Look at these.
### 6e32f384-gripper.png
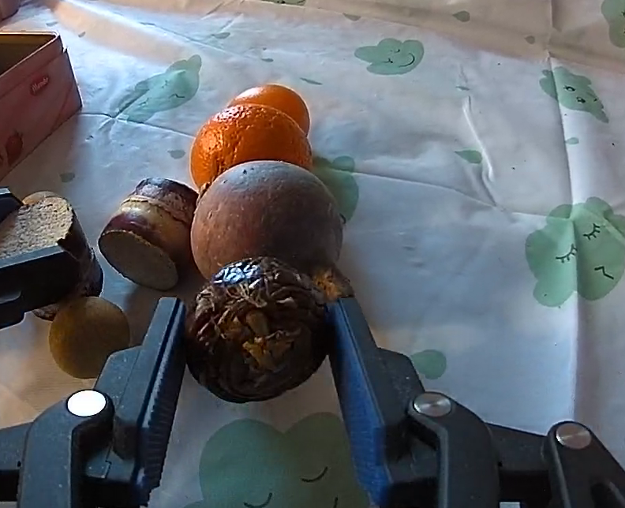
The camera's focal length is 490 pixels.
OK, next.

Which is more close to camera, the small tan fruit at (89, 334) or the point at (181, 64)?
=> The small tan fruit at (89, 334).
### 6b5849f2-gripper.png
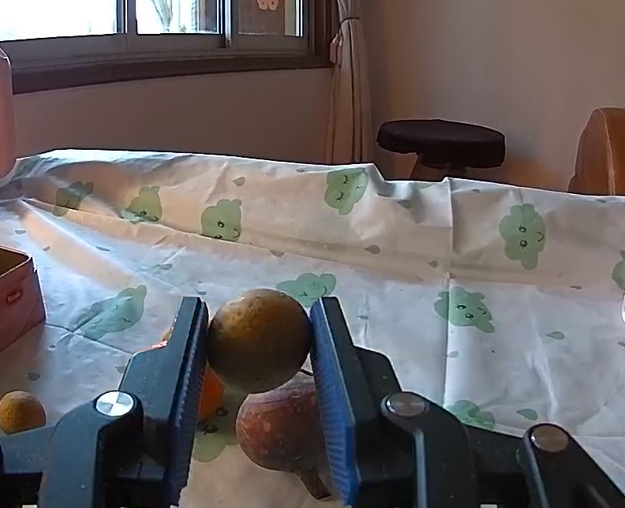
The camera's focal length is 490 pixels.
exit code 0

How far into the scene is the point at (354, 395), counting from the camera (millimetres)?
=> About 85 mm.
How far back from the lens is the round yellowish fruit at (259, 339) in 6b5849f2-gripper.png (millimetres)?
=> About 111 mm.
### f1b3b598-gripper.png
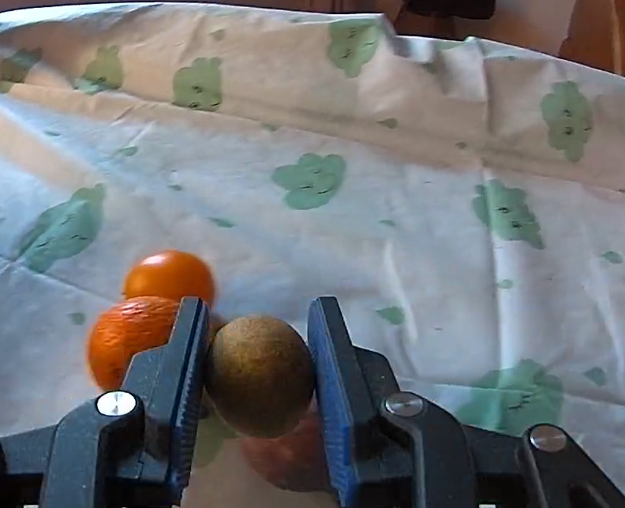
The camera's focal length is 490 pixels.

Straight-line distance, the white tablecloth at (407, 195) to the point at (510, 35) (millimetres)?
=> About 2263 mm.
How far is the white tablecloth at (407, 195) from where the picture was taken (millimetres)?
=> About 291 mm.
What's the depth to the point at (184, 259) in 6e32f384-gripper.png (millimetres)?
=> About 160 mm.
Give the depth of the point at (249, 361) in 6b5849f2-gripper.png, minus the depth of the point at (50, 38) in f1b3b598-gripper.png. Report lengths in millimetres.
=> -258 mm.
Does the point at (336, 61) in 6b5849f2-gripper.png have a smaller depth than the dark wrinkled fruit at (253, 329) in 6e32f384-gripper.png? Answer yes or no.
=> No.
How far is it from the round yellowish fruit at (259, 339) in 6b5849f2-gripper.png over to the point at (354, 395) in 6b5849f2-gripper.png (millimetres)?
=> About 33 mm.
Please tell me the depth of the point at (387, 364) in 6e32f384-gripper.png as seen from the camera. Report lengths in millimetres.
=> About 93 mm.
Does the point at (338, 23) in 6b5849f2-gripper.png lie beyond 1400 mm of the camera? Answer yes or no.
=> Yes.
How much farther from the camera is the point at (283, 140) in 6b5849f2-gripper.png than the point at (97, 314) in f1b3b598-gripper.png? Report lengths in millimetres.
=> 1994 mm.
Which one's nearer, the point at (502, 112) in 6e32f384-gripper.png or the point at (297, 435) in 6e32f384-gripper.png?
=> The point at (297, 435) in 6e32f384-gripper.png.
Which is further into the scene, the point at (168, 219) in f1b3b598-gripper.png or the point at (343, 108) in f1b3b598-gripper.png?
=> The point at (343, 108) in f1b3b598-gripper.png.
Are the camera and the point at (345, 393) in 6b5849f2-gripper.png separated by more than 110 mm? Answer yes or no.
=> No.
